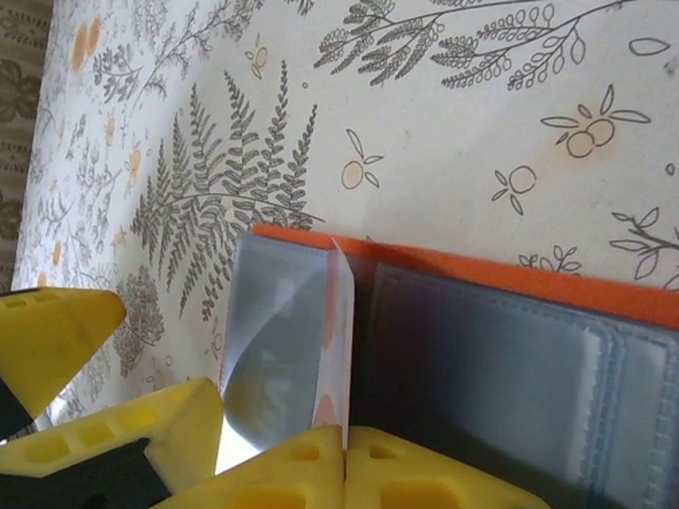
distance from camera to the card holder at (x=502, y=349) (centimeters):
9.4
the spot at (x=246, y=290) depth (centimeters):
16.4
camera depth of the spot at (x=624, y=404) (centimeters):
7.7
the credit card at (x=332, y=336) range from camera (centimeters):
11.9
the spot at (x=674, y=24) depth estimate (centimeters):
8.6
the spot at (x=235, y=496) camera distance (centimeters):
6.9
